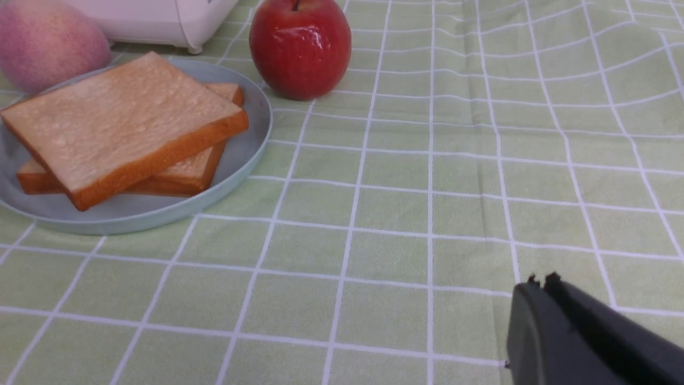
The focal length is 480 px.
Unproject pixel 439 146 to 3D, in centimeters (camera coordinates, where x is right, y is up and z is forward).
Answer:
(6.3, 3.9, 34.9)

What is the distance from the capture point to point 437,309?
0.250 metres

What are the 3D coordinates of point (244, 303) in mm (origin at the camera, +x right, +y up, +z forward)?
(-56, -53, 254)

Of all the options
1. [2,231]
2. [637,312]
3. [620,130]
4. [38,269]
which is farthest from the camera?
[620,130]

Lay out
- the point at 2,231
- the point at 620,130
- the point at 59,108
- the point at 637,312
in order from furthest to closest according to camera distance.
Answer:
the point at 620,130
the point at 59,108
the point at 2,231
the point at 637,312

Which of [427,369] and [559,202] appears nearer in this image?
[427,369]

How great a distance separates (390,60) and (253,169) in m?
0.188

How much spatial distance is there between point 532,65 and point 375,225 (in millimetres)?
240

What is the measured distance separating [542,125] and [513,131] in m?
0.026

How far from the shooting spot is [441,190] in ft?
1.034

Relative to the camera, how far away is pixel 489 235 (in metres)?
0.287

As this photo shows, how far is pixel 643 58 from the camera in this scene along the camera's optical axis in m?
0.404

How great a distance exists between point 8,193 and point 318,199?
19.3 cm

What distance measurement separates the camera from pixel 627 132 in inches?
14.04

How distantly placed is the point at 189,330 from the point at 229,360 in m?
0.028

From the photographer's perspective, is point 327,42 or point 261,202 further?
point 327,42

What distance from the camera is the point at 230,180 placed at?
29.8cm

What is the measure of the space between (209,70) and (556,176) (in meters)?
0.277

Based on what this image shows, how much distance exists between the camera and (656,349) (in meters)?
0.082

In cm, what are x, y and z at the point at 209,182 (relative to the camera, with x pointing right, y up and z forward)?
(-9.3, 1.2, 31.4)

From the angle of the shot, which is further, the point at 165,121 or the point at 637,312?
the point at 165,121

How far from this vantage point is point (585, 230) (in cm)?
28.9

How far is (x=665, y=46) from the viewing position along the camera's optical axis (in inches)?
15.70
